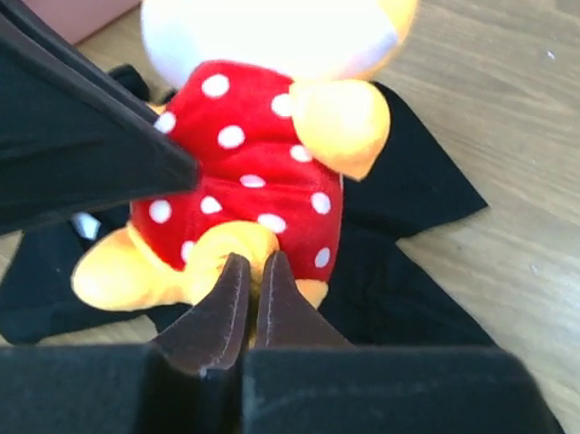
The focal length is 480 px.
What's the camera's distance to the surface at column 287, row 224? Approx. 15.5 cm.
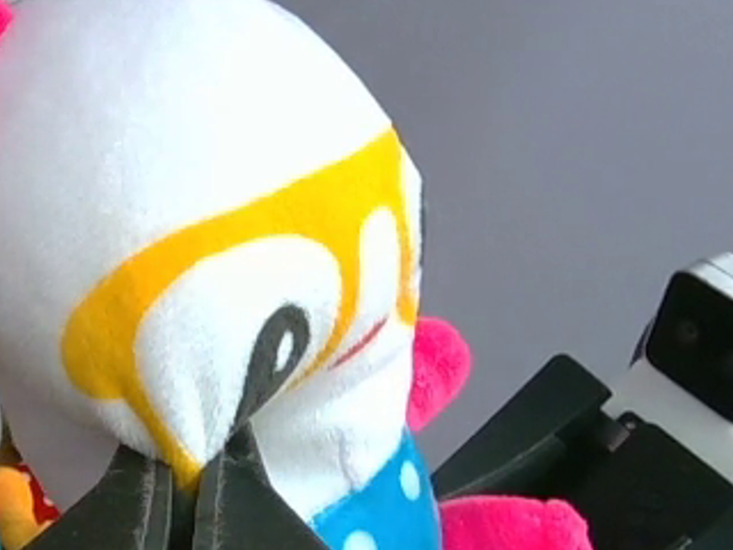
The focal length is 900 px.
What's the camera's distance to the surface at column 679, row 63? Approx. 66.5 cm.
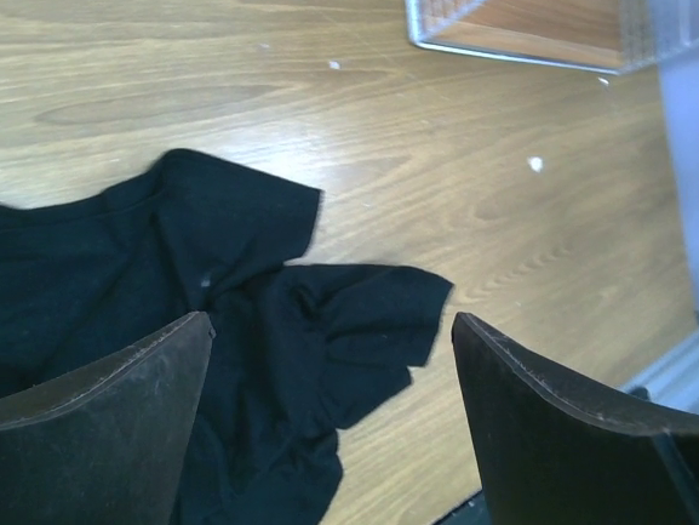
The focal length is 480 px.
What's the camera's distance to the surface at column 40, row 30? Approx. 28.0 cm.
